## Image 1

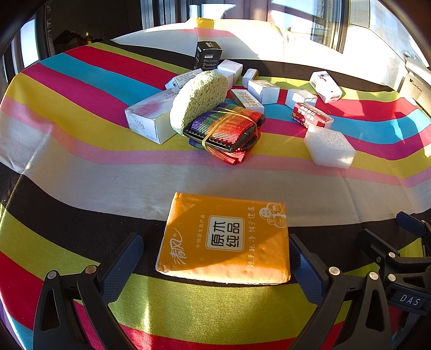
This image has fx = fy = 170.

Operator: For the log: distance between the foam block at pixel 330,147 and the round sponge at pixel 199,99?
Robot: 141 millimeters
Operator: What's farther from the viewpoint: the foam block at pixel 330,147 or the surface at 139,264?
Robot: the foam block at pixel 330,147
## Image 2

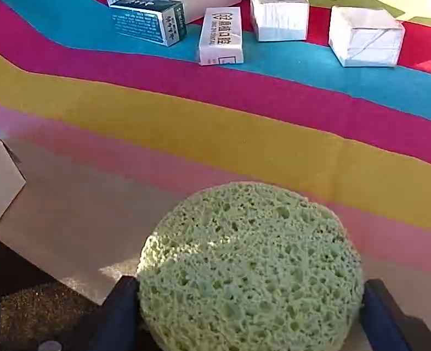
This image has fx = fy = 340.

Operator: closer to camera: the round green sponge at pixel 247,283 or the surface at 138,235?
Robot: the round green sponge at pixel 247,283
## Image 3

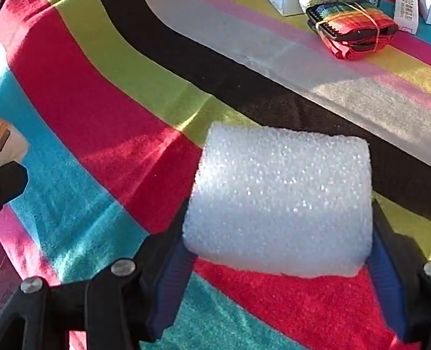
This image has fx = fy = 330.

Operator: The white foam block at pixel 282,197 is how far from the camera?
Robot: 99 millimeters
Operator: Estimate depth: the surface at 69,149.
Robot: 227 millimeters
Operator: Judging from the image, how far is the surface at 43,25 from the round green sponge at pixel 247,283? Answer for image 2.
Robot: 299 millimeters
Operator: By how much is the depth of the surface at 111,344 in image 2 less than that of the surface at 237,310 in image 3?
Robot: 82 millimeters
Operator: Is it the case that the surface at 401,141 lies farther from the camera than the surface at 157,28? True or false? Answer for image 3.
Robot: false
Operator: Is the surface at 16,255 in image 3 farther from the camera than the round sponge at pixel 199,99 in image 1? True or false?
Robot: true
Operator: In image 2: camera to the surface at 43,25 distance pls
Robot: 269 millimeters
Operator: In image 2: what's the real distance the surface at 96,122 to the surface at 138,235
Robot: 84 millimeters
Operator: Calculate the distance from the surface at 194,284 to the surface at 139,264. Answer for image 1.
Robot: 42 millimeters
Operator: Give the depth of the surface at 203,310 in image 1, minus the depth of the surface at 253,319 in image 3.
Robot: -78 millimeters
